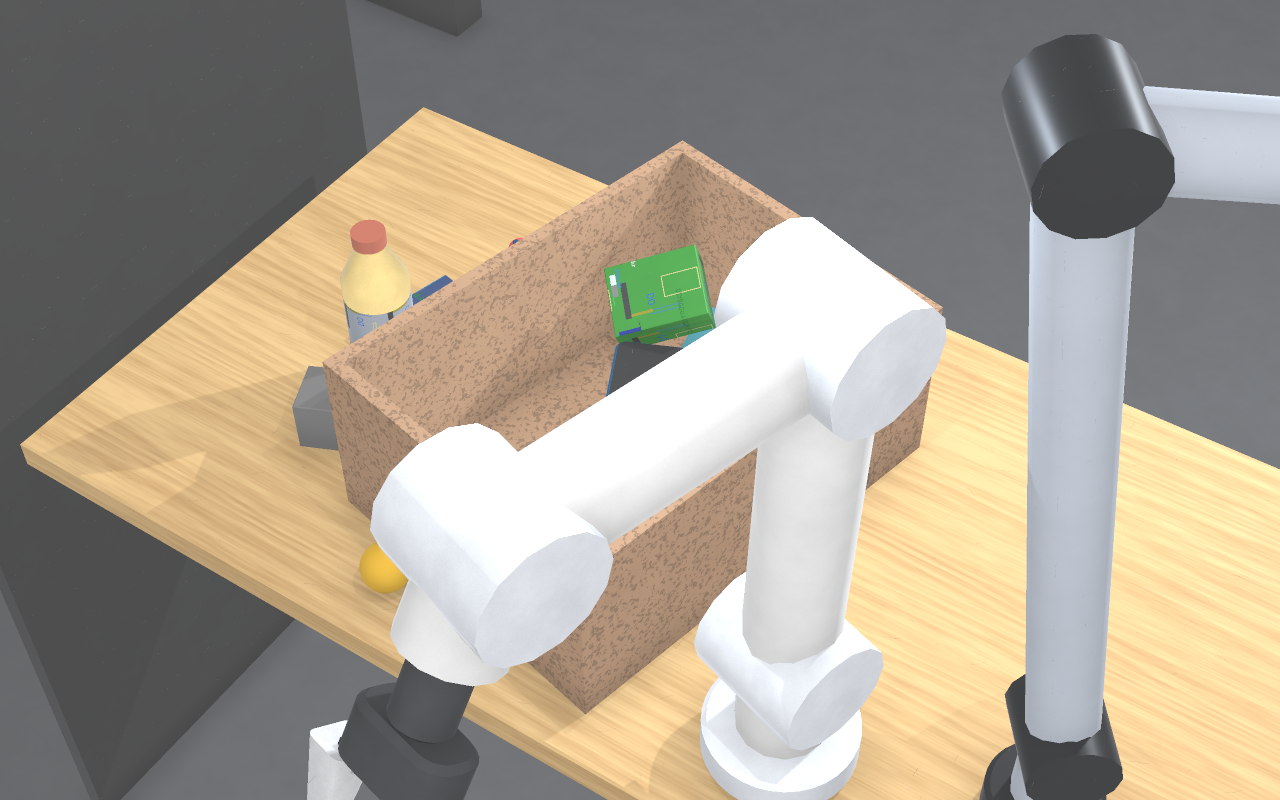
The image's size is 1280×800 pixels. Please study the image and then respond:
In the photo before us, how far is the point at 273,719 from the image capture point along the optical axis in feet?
7.279

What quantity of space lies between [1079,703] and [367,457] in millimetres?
597

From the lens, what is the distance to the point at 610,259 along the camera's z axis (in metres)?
1.591

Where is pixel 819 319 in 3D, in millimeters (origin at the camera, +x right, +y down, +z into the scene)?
(100, -45, 995)

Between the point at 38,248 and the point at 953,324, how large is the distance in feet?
4.848

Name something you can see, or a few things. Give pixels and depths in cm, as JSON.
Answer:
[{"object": "ball", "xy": [380, 571], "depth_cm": 142.9}]

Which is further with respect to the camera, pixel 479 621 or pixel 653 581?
pixel 653 581

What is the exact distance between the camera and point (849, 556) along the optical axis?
3.816 feet

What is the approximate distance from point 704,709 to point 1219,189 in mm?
635

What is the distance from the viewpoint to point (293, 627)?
2.315 metres

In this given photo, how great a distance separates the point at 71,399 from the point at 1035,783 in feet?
3.391

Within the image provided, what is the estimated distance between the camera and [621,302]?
153.2cm

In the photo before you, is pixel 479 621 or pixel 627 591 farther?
pixel 627 591

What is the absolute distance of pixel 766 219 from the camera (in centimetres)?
154.0

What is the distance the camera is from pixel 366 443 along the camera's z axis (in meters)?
1.425

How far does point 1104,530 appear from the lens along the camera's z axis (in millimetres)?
1041

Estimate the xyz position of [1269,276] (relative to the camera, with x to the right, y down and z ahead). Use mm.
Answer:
(980, -192, 2774)
